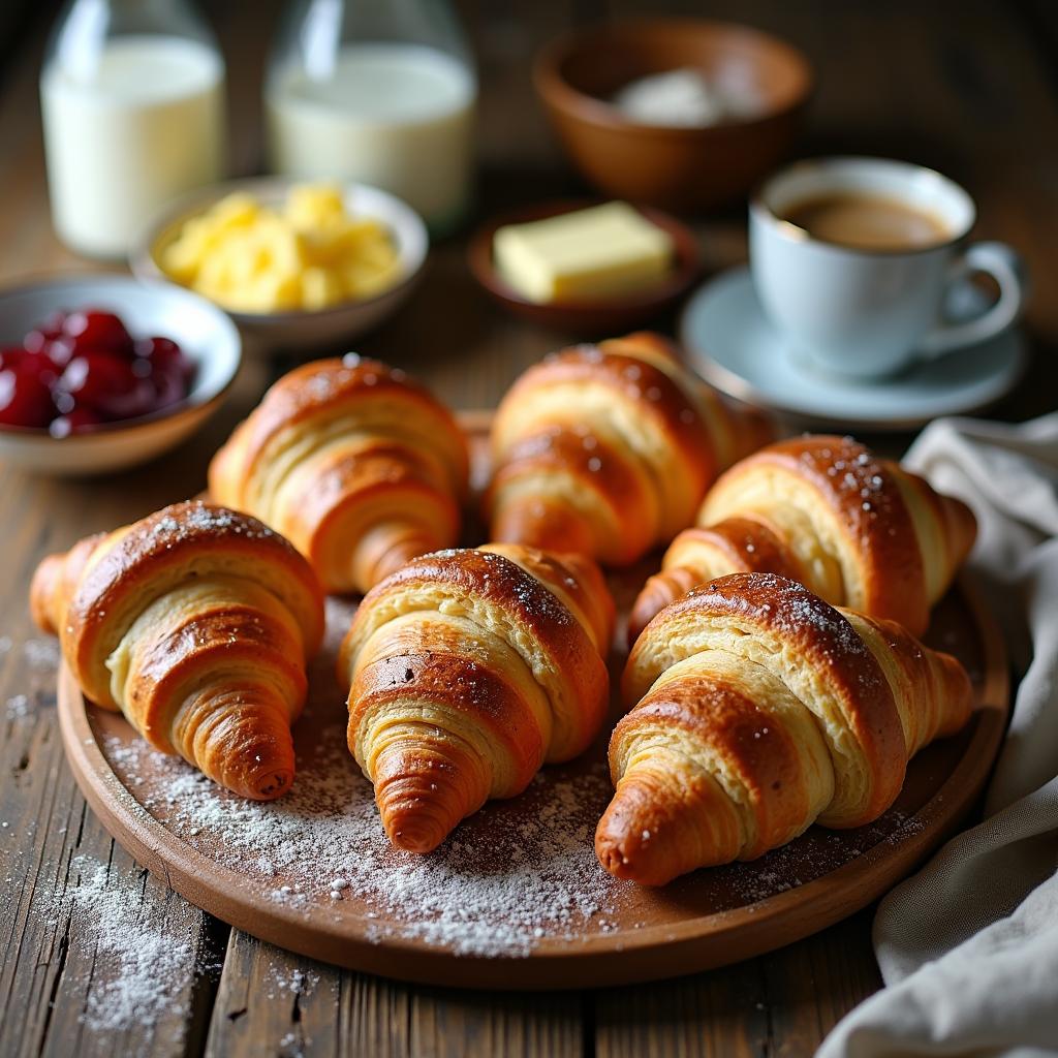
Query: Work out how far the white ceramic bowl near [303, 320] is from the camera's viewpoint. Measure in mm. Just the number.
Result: 932
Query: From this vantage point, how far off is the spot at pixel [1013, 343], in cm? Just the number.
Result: 95.8
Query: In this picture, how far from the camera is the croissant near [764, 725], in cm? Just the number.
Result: 67.1
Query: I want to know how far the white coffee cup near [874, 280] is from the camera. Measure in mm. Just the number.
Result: 901
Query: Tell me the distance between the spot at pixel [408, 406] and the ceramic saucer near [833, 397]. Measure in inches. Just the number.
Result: 8.5
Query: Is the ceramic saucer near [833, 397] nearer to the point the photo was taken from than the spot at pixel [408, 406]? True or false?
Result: False
